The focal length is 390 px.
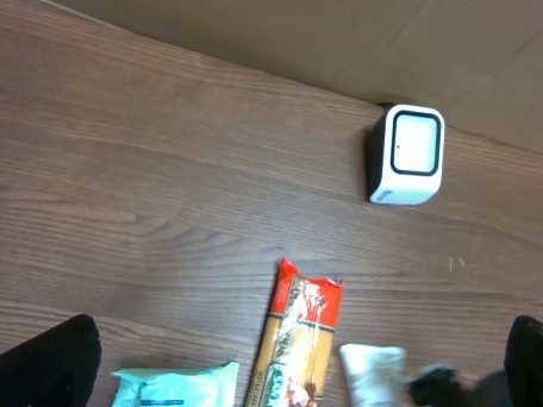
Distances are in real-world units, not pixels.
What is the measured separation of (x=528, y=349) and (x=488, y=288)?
0.55 metres

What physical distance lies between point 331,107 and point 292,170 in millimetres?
126

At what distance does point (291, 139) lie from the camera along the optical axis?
560 millimetres

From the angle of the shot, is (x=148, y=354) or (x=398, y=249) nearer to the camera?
(x=148, y=354)

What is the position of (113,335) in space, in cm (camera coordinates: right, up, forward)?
(-17.7, -14.8, 44.7)

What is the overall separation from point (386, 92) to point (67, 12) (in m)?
0.47

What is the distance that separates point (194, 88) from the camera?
554mm

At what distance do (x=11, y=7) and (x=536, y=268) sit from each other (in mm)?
850

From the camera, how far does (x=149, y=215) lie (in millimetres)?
492

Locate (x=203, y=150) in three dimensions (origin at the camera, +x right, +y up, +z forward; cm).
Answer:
(-9.1, 7.2, 53.0)

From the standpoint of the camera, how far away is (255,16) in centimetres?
49.2

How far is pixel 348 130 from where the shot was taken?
583mm

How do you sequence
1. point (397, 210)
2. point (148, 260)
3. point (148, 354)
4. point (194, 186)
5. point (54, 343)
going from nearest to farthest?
point (54, 343)
point (148, 354)
point (148, 260)
point (194, 186)
point (397, 210)

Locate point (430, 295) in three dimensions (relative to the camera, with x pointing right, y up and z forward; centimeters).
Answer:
(22.4, -13.0, 53.0)

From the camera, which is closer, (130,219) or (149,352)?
(149,352)

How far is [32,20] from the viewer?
53.9 cm

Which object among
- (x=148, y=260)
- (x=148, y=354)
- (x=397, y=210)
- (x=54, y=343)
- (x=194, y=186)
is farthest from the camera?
(x=397, y=210)

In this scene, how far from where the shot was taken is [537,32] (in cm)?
41.7

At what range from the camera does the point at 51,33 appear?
53.9 cm

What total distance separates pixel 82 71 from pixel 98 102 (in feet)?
0.17

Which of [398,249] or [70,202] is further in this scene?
[398,249]

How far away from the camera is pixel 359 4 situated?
438mm

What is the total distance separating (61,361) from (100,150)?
1.527ft
